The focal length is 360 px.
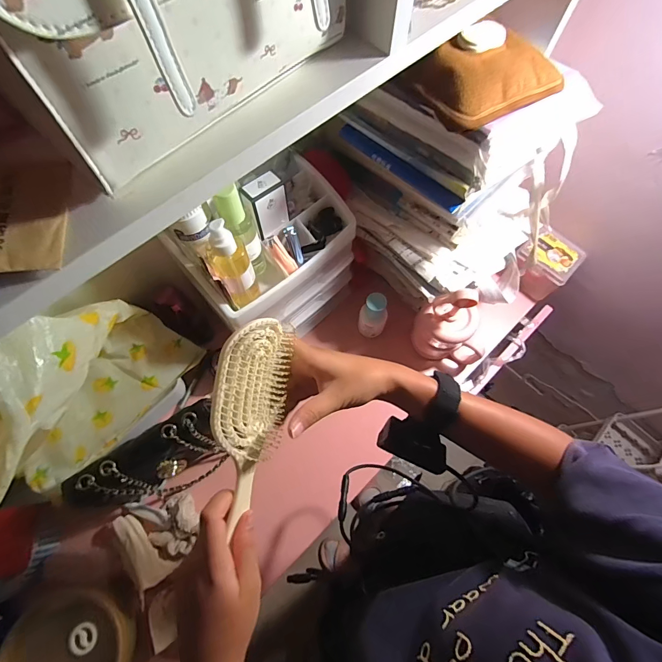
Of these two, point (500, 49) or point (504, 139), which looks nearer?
point (500, 49)

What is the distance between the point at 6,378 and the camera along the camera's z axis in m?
0.273

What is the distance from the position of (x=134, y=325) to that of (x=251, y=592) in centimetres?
37.5

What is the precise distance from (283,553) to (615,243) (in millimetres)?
771

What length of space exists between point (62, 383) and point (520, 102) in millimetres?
521

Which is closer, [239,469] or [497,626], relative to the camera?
[497,626]

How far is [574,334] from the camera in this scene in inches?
32.97

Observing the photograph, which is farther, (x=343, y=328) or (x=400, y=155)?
(x=343, y=328)

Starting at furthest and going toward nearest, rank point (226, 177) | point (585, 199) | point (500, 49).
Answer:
point (585, 199)
point (500, 49)
point (226, 177)

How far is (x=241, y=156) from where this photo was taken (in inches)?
9.24

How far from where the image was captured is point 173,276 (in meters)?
0.541

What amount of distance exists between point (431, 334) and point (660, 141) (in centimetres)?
40.3

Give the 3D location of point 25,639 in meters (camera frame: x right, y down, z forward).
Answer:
(-0.408, 0.413, 0.493)

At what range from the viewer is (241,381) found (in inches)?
11.65

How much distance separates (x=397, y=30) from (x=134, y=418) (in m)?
0.594

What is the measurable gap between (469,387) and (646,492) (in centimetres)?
39.3

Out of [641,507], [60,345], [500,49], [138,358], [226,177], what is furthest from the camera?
[138,358]

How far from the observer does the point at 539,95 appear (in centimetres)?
38.1

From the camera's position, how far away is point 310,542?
56.7 cm

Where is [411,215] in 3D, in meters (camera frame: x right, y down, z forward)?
(0.124, -0.178, 0.555)

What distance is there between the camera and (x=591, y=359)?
2.771ft

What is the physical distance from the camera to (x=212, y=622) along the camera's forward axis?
0.273m

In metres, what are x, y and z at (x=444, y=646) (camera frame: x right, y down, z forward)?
(0.083, 0.232, 0.267)
